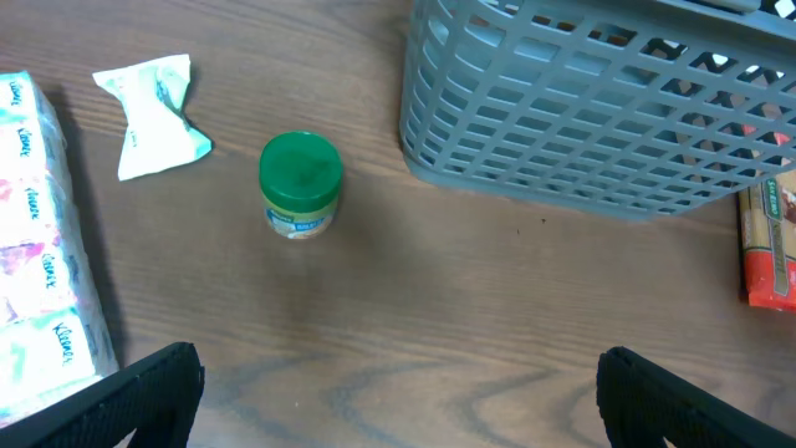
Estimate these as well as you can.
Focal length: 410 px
Q: What's the sideways direction that gets the gripper clear of the green-lidded jar?
A: right
Q: Is the tool center point of the end effector to the left of the Kleenex tissue pack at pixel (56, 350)?
A: no
Q: Would the fingertips stop short of being level with the Kleenex tissue pack if the gripper moved 63 millimeters the way it points?
A: yes
